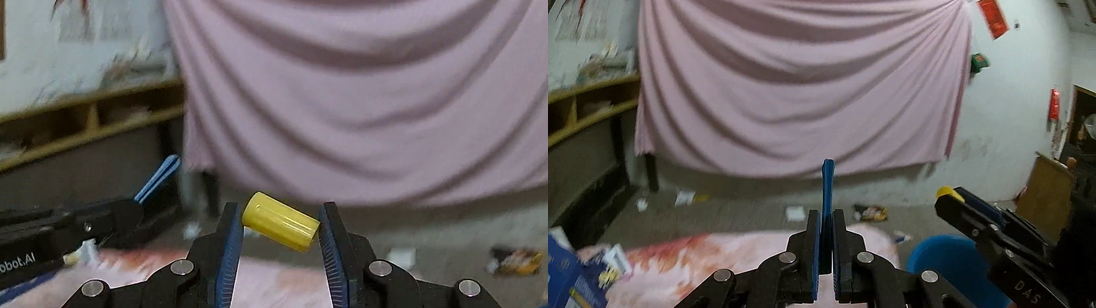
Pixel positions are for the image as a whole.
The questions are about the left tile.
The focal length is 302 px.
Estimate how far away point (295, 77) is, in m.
1.061
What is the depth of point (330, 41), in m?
0.963
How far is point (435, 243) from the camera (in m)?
1.000
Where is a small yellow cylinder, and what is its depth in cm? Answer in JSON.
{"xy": [280, 227], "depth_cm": 11.2}
